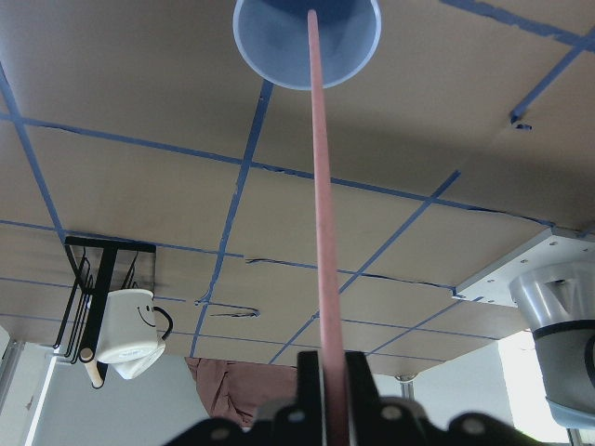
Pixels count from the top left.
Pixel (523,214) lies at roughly 0.57 meters from the camera.
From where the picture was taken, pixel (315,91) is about 0.22 meters away.
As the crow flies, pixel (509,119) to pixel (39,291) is 0.87 meters.
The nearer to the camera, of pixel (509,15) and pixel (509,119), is pixel (509,15).
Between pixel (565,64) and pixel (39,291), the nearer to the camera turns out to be pixel (565,64).
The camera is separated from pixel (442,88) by 0.39 meters.
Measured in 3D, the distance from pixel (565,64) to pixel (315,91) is 0.27 meters.
